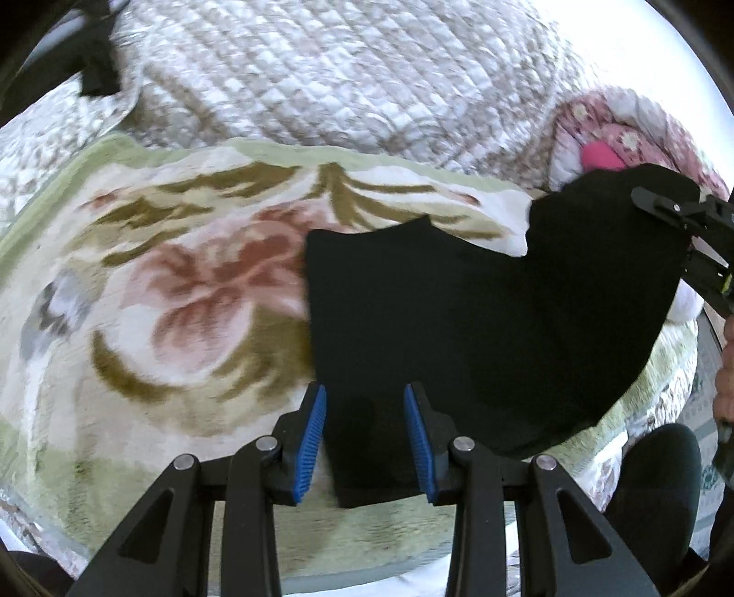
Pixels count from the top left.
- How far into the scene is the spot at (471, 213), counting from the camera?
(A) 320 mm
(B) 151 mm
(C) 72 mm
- (A) 320 mm
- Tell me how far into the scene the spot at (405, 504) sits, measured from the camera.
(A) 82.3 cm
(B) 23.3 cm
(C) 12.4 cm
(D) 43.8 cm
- (C) 12.4 cm
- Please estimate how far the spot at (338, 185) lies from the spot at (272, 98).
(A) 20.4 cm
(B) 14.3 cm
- (A) 20.4 cm
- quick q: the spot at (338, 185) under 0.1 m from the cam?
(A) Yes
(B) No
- (B) No
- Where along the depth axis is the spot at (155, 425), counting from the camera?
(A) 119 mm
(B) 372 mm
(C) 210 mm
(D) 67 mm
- (A) 119 mm
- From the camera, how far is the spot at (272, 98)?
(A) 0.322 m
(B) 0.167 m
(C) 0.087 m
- (A) 0.322 m
